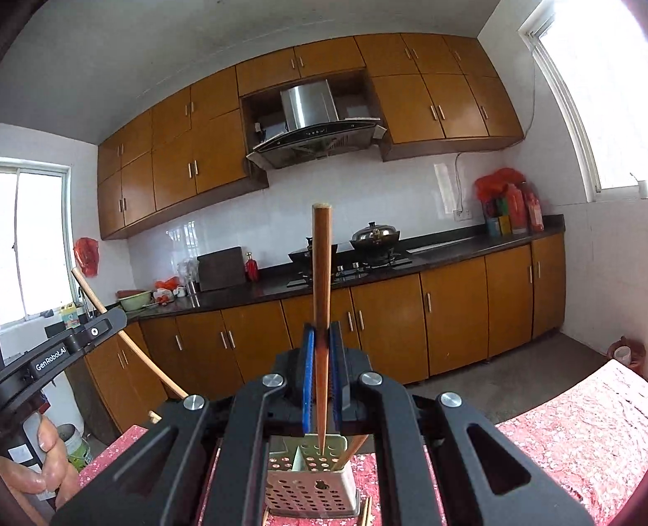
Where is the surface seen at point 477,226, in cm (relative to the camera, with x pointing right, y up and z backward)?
(119.2, 28.6, -172.6)

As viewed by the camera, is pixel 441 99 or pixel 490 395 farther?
pixel 441 99

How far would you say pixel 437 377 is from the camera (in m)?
1.40

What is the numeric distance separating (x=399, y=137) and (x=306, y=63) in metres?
0.85

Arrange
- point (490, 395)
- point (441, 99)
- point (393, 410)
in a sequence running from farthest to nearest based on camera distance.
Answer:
point (441, 99) > point (490, 395) > point (393, 410)

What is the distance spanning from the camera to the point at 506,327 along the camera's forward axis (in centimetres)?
126.3

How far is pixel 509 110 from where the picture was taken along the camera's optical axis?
1.28 metres

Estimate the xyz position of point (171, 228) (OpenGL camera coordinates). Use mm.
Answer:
(-1364, 311, -1993)

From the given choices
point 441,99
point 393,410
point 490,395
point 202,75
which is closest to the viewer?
point 393,410

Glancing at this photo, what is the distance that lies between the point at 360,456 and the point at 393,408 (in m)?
0.41

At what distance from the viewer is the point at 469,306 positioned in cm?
127.5

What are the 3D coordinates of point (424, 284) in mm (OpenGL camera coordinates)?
(534, -116, -1287)

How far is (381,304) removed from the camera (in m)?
1.32

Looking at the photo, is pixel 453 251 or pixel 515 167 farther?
pixel 515 167

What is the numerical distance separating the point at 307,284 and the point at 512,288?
4.059 feet

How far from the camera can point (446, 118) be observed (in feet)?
4.44

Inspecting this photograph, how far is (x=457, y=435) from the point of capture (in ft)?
0.16

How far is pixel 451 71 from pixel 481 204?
1066 millimetres

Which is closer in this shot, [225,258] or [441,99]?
[441,99]

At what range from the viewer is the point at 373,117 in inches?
64.54

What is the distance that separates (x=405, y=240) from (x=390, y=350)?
834 mm

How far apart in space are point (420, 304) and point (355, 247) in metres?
0.53

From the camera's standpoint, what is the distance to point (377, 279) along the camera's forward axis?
1.30 metres
